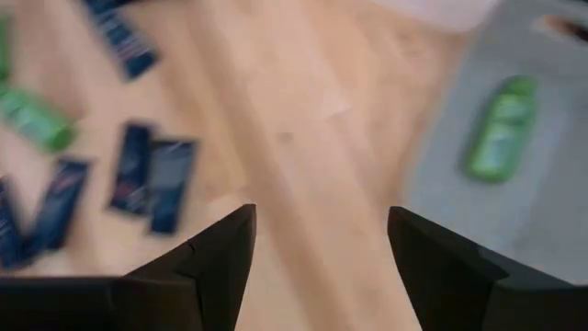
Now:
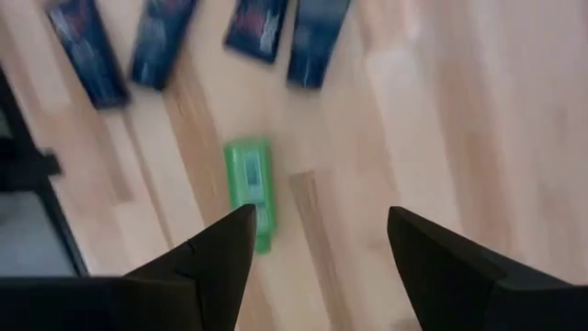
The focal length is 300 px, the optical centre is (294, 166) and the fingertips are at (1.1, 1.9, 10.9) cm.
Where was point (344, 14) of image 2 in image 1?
[184, 179]
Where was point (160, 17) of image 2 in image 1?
[55, 196]
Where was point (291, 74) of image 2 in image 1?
[154, 223]
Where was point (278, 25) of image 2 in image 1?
[143, 192]
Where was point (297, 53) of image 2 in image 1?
[156, 210]
